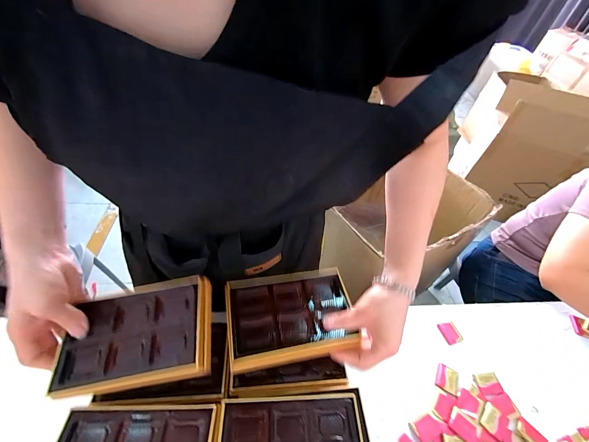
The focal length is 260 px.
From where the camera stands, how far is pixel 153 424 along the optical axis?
0.987ft

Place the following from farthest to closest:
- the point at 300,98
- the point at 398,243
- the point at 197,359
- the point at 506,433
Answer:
the point at 506,433 → the point at 398,243 → the point at 197,359 → the point at 300,98

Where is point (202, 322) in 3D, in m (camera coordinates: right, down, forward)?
(-0.107, 0.118, 0.308)

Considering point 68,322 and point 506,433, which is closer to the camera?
point 68,322

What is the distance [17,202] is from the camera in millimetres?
288

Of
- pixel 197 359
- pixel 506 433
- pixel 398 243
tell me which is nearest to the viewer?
pixel 197 359

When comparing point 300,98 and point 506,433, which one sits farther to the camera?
point 506,433

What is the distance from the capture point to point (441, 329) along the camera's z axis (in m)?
0.502

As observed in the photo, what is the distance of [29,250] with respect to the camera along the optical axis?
0.947 ft

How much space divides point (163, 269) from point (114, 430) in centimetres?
18.6

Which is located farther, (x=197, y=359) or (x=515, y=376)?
(x=515, y=376)

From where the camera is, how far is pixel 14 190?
0.941 feet

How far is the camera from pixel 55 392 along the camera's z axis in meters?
0.277

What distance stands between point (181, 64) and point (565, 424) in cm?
68.8

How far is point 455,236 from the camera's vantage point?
27.00 inches

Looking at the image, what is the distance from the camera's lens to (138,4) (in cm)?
12.4

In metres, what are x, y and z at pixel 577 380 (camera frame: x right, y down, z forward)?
(0.499, 0.281, 0.466)

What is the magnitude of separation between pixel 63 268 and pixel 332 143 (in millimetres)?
339

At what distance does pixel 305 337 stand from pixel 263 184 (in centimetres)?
21.9

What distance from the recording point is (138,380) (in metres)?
0.277

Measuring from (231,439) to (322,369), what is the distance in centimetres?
14.1

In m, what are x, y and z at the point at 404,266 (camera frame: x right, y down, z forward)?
(0.138, 0.058, 0.331)

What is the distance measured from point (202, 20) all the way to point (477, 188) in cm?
93.3
